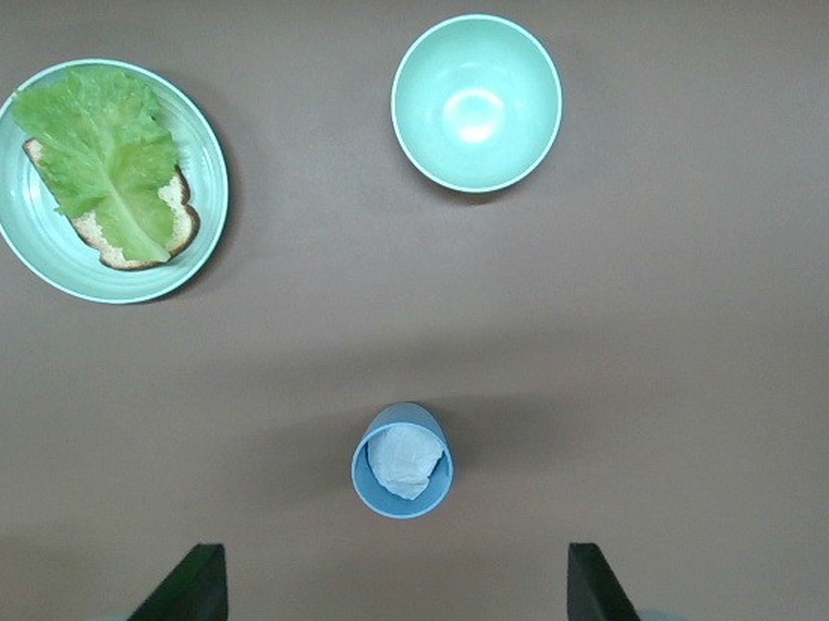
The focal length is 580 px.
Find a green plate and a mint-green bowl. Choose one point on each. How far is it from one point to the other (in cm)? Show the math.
Green plate: pixel (39, 234), depth: about 49.9 cm
Mint-green bowl: pixel (476, 92), depth: about 48.8 cm
Gap across the image: about 39.7 cm
Depth gap = 49.9 - 48.8 = 1.1 cm
Distance = sqrt(gap across the image^2 + depth gap^2) = sqrt(39.7^2 + 1.1^2) = 39.7 cm
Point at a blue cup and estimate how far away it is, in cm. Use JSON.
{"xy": [379, 499], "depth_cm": 48.2}
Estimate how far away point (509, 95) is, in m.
0.486
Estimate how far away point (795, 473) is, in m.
0.572
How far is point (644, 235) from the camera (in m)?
0.528
